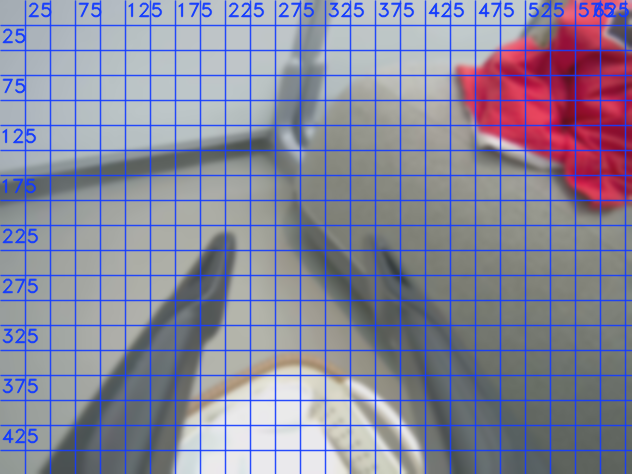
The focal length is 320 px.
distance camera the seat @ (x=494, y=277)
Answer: approx. 35.5 cm
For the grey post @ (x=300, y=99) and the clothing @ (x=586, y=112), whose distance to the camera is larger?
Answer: the grey post
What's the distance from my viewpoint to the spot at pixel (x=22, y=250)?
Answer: approx. 39.6 cm
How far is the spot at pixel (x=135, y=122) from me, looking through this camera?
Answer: approx. 55.4 cm
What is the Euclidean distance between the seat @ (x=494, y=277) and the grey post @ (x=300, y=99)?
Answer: approx. 55.3 cm
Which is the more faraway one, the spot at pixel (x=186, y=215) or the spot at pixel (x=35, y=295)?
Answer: the spot at pixel (x=186, y=215)
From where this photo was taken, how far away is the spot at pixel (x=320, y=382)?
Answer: approx. 29.9 cm
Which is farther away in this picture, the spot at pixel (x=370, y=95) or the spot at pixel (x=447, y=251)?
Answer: the spot at pixel (x=370, y=95)
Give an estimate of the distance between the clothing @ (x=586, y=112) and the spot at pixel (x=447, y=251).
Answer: approx. 19.0 cm
